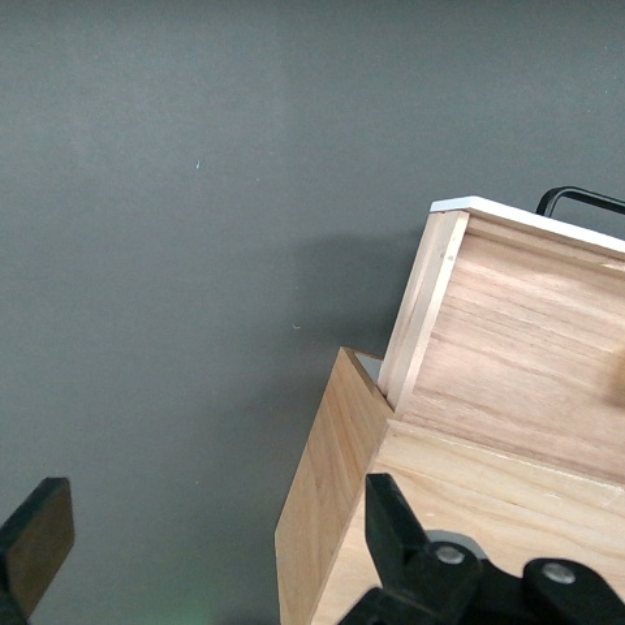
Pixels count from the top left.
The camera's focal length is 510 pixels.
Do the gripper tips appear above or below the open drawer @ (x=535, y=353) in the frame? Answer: below
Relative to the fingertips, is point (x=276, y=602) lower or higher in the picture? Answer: lower
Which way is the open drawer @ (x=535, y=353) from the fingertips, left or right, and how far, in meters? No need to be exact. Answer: right 0.26
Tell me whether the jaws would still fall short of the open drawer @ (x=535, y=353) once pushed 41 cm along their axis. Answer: nope
